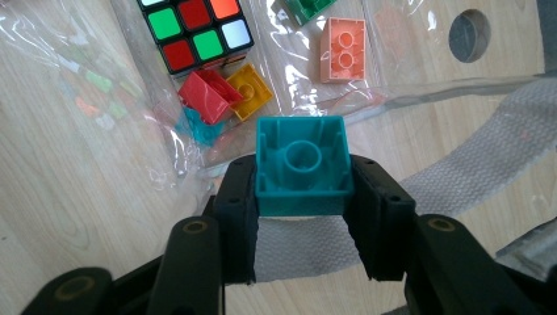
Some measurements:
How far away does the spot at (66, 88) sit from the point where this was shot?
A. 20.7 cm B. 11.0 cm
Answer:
A.
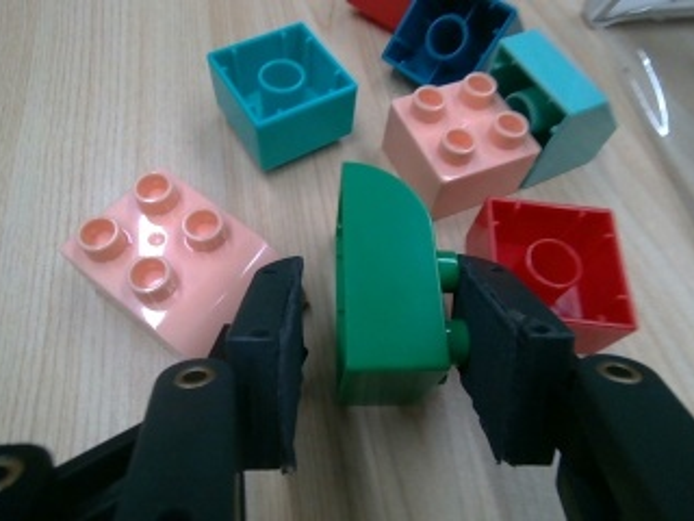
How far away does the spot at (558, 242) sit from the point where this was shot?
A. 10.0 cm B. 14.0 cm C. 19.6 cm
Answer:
A.
